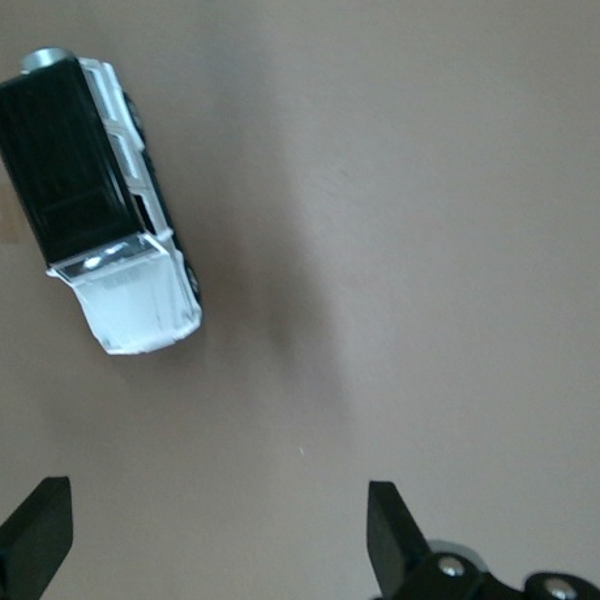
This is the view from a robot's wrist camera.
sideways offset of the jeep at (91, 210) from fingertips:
5 centimeters to the left
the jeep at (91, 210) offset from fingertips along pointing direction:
5 centimeters
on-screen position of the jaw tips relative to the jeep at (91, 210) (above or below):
below
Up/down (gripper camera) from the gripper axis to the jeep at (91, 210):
up
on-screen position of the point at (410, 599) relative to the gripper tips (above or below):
below
